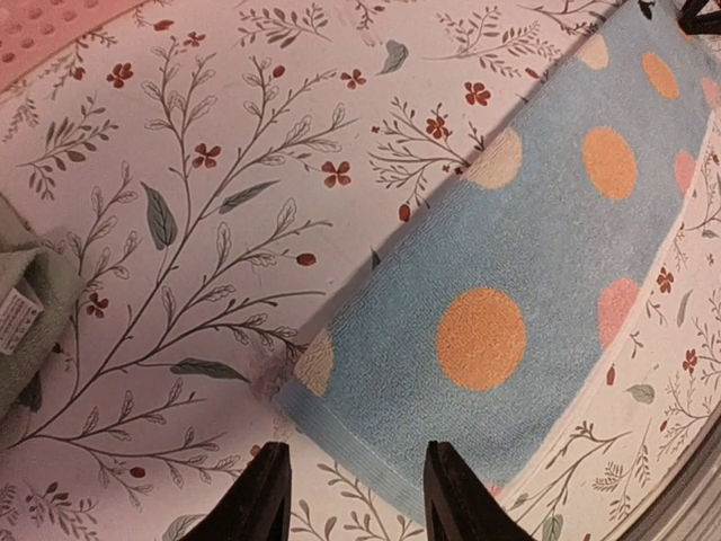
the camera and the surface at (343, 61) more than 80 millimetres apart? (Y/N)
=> Y.
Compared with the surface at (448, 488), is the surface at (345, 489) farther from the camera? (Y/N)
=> Y.
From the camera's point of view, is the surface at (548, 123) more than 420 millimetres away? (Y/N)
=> N.
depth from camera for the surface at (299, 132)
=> 173 millimetres.
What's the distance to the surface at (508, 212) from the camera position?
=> 173 millimetres.
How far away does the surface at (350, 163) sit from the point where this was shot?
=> 174 millimetres.
